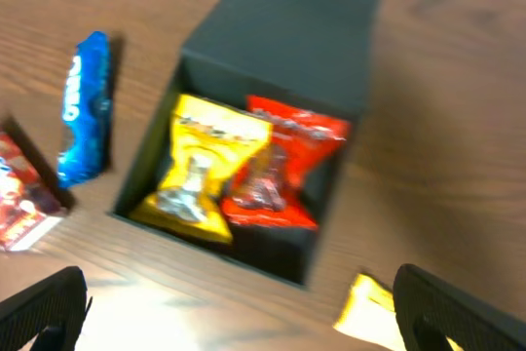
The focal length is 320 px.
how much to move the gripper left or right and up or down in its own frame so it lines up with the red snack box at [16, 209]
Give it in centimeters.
Left by 23.2 cm, down by 9.9 cm.
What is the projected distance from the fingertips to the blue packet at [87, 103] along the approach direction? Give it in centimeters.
28.5 cm.
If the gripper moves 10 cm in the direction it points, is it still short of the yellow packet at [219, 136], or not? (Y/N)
Y.
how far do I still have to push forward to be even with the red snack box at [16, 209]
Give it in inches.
8.3 in.
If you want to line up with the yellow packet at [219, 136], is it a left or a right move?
Left.
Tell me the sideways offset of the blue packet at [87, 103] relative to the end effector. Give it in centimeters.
Left by 16.9 cm.
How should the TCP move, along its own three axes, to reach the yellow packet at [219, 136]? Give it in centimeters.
Left by 1.8 cm, down by 3.2 cm, forward by 25.2 cm.
